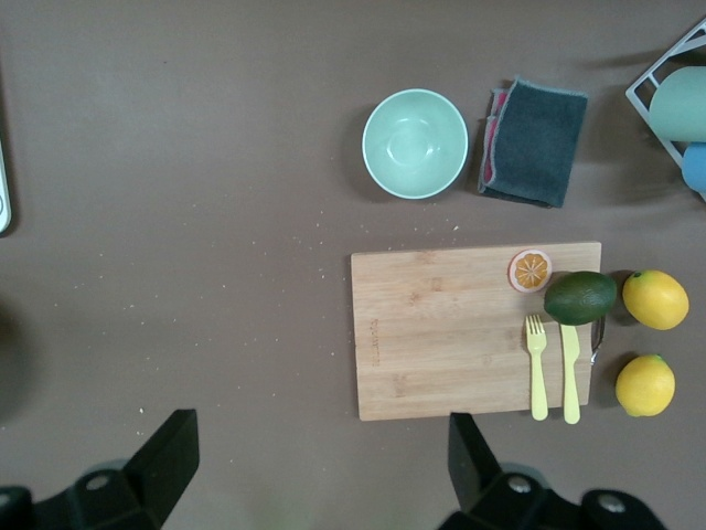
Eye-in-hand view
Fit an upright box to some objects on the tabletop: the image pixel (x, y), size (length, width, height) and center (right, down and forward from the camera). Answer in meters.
- folded dark teal cloth: [532, 130], [0.139, 0.115, 0.044], [0.218, -0.147, 0.518] m
- mint green bowl: [415, 142], [0.120, 0.115, 0.050], [0.071, -0.142, 0.511] m
- yellow lemon: [654, 298], [0.070, 0.067, 0.057], [0.388, 0.041, 0.556] m

